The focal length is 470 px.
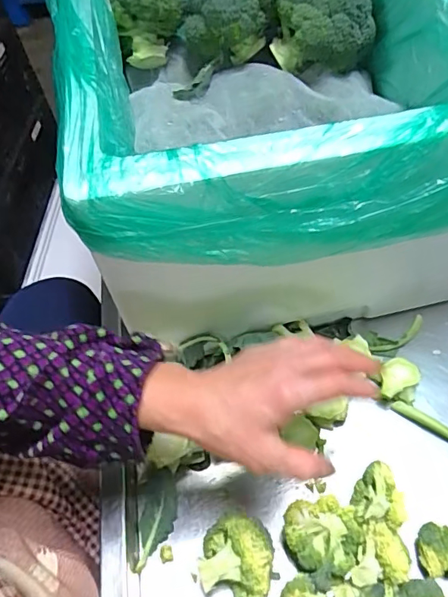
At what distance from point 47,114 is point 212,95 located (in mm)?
916

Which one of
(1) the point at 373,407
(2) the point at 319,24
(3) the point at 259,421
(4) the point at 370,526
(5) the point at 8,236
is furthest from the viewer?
(5) the point at 8,236

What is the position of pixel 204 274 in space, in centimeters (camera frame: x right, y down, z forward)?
(-1.7, -2.2, 42.7)

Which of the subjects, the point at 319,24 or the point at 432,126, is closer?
the point at 432,126

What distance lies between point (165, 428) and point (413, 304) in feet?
1.12

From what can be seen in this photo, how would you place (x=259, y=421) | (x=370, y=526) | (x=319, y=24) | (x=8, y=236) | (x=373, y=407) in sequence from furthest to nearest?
(x=8, y=236)
(x=319, y=24)
(x=373, y=407)
(x=370, y=526)
(x=259, y=421)

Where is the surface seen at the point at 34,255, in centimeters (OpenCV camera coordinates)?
(-52.0, -12.4, 133.5)

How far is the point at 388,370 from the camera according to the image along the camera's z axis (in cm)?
48.7

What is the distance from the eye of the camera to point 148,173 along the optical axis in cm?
33.5

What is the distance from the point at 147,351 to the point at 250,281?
0.13 meters

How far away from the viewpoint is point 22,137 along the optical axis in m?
1.27

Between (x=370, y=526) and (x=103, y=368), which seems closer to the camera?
(x=103, y=368)

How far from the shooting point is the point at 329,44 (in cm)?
58.9

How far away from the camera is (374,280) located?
474 millimetres

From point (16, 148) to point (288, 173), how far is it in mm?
1110

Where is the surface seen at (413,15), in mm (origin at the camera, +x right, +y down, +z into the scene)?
(225, -339, 526)

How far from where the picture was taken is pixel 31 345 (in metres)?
0.33

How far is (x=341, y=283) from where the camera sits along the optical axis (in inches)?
18.38

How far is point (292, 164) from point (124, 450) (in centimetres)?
23.3

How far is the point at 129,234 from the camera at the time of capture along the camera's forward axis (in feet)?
1.14

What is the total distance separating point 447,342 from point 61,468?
0.43 metres

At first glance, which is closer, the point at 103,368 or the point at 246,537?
the point at 103,368

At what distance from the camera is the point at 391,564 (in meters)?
0.36
